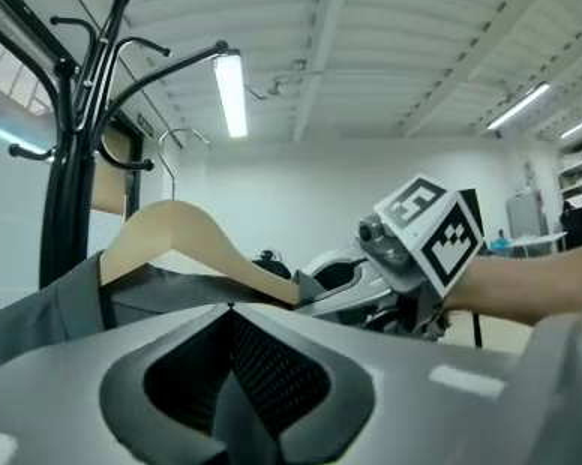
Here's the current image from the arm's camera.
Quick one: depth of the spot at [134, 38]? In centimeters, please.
26.2 cm
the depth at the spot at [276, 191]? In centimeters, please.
303.3 cm
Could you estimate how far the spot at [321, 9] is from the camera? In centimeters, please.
124.5 cm
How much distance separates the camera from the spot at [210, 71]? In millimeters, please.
1744 mm
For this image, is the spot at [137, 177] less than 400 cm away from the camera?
yep
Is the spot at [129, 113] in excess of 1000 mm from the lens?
yep
